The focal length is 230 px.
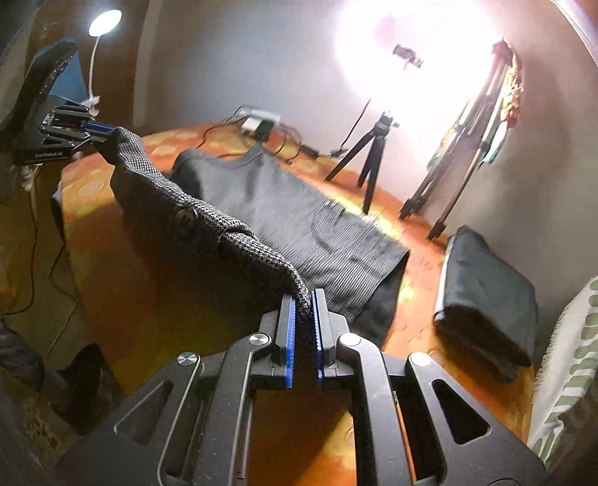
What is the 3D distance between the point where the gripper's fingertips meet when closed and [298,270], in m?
0.146

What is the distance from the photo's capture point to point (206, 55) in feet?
2.419

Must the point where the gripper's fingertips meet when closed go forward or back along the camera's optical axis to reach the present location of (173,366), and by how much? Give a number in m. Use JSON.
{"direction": "back", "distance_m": 0.069}

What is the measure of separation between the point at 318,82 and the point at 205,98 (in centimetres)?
60.4

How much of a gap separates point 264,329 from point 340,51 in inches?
26.21

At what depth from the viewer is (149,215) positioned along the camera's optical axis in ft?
0.484

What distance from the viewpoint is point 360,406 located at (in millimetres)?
50

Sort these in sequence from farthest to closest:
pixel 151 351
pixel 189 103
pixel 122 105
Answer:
1. pixel 122 105
2. pixel 189 103
3. pixel 151 351

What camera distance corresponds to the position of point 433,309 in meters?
0.315

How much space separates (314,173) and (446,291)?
1.272 feet

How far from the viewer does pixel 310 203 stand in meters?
0.406

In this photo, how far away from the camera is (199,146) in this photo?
0.513 meters

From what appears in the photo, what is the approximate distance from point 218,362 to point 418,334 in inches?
11.71

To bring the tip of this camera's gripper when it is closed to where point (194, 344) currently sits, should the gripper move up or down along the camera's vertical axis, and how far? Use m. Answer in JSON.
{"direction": "down", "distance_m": 0.068}

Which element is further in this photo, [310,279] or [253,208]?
[253,208]

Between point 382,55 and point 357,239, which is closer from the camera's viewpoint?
point 357,239

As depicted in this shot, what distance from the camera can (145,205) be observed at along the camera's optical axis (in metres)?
0.147

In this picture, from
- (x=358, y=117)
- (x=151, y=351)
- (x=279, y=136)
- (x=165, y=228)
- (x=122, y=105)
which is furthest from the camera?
(x=122, y=105)

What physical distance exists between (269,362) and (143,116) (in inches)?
79.84

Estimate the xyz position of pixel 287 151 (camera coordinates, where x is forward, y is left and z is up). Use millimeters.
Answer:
(598, 33, 228)

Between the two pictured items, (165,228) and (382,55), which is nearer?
(165,228)

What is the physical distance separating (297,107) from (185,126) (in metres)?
0.754

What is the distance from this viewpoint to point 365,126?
53.9cm

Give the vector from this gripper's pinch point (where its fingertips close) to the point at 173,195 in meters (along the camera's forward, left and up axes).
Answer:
(0.006, 0.085, 0.063)

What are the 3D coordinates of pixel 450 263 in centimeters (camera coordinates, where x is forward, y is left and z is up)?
(34.9, -27.0, -4.9)

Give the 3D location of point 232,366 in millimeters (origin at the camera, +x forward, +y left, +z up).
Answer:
(63, 22, -42)

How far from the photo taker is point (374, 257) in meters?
0.334
